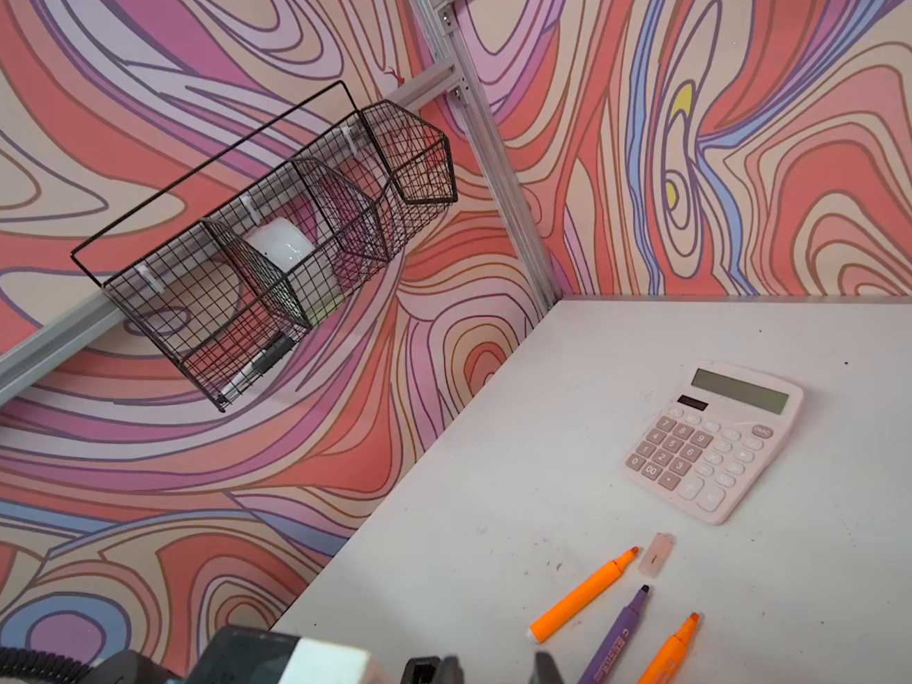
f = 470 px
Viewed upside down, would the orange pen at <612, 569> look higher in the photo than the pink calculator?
Yes.

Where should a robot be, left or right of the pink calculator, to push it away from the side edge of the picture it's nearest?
Right.

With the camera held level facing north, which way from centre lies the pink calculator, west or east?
East.

